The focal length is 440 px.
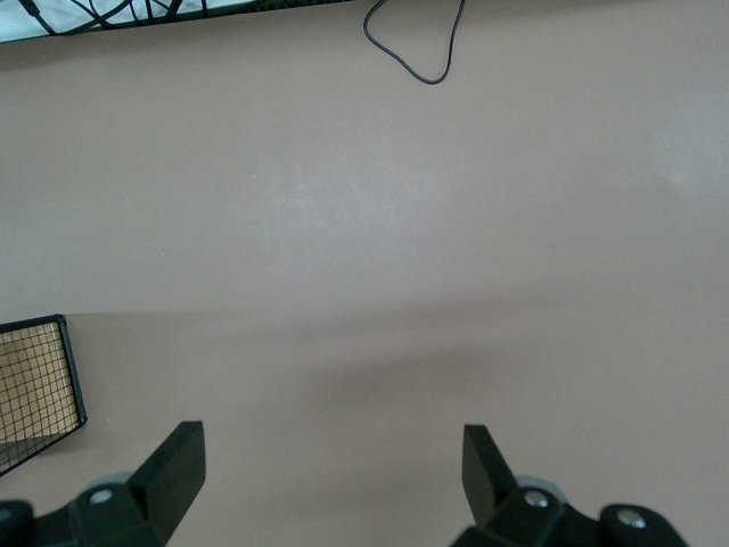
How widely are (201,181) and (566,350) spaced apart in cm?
55.1

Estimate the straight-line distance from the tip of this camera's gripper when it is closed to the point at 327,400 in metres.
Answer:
0.462

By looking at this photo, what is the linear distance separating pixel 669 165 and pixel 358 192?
425 mm

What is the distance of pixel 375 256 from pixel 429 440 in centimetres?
26.7

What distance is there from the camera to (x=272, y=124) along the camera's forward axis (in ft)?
1.931

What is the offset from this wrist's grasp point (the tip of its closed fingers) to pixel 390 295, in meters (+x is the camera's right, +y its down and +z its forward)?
(0.042, -0.032, 0.438)

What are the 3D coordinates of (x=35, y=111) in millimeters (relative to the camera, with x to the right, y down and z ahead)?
(-444, -220, 585)

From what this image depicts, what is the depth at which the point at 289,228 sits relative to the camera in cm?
59.6

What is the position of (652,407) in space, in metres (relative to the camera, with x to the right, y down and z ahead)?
(0.400, 0.186, 0.613)

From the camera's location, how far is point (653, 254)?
601mm

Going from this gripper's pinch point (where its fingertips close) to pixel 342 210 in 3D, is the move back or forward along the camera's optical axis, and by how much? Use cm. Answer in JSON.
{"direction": "forward", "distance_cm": 43.1}

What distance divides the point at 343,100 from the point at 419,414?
439mm

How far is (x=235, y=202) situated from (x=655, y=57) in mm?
597

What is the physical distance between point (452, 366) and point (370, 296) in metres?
0.149

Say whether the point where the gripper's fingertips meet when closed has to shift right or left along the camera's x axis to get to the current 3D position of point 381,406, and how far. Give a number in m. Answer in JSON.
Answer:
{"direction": "right", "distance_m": 0.030}

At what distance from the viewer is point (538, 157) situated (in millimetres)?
593

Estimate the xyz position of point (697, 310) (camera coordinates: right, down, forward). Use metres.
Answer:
(0.459, 0.049, 0.606)

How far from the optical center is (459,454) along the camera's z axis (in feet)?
2.016

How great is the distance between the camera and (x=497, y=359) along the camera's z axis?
0.608 m

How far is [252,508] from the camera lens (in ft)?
2.032

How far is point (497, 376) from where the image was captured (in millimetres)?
610

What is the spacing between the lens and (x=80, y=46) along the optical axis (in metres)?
0.581
